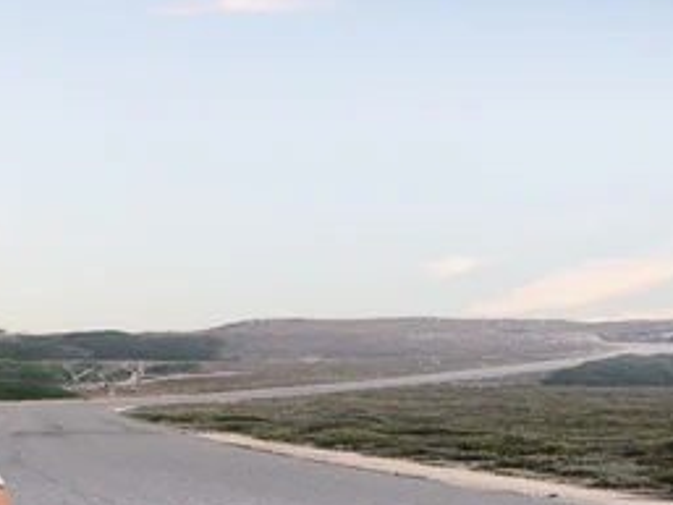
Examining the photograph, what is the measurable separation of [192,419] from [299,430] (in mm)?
10264

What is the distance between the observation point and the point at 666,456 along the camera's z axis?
32687 millimetres

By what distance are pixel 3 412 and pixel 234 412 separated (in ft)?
32.8

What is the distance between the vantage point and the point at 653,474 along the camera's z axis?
27.2 meters

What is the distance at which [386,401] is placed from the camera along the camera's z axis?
241 feet

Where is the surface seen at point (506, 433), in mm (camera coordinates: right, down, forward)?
(5091, 5426, 44024)

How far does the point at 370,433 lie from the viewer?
4475cm

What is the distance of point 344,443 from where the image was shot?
4036 centimetres

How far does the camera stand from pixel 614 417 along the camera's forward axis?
187 ft

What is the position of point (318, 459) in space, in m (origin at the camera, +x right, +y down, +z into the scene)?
(-0.40, 4.46, 31.41)

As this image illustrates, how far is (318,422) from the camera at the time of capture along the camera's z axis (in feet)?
175

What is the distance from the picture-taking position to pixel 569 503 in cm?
2007

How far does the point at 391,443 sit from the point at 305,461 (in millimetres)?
9844

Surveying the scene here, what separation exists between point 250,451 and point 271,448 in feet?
7.71

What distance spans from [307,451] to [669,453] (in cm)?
869

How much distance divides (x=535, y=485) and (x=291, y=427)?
2475 centimetres

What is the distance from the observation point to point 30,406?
70738 millimetres

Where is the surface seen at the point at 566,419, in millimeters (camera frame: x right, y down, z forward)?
(8483, 6192, 54272)
